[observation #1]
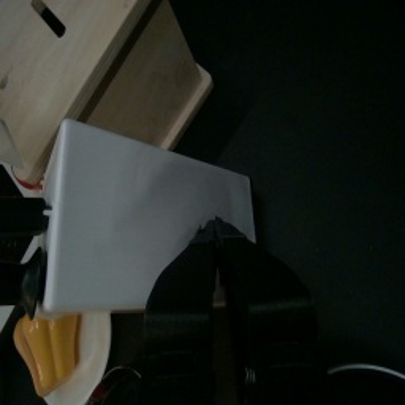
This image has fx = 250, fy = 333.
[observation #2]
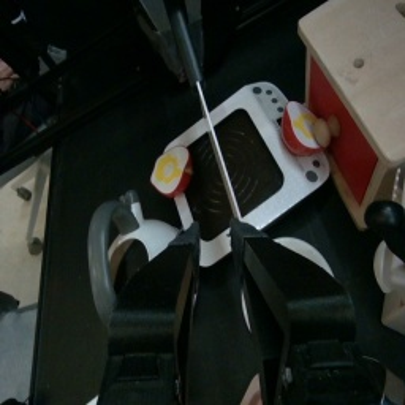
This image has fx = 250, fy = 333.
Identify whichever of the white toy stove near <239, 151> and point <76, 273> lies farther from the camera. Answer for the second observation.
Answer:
Point <76, 273>.
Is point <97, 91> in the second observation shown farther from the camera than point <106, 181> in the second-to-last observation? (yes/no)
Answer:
Yes.
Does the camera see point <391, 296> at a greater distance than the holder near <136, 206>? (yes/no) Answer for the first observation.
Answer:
Yes.
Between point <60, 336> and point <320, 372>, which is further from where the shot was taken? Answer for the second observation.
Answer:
Point <60, 336>.
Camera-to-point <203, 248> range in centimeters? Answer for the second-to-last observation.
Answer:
~10.5 centimeters.
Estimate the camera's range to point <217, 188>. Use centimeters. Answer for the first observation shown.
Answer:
~16.0 centimeters.
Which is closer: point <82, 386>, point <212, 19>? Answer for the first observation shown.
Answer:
Point <82, 386>.
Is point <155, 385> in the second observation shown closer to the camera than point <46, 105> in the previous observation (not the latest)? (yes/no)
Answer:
Yes.
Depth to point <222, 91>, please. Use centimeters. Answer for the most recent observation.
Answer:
~37.4 centimeters.
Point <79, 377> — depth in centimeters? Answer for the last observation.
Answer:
~30.0 centimeters.
